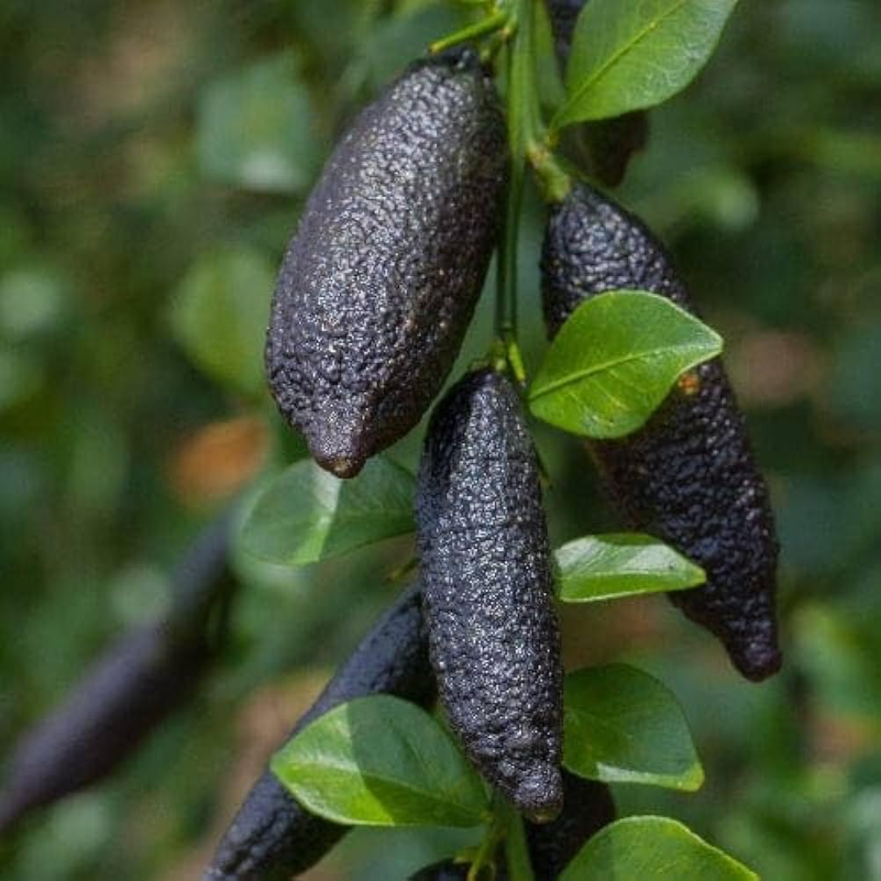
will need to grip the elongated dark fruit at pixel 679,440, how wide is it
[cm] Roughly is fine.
2 cm.
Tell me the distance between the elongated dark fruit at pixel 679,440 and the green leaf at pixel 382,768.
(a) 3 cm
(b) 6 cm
(b)
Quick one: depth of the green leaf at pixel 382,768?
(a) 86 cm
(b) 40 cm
(b)
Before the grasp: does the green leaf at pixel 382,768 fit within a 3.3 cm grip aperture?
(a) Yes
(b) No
(a)
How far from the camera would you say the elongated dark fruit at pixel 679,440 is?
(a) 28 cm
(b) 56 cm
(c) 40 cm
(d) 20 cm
(c)
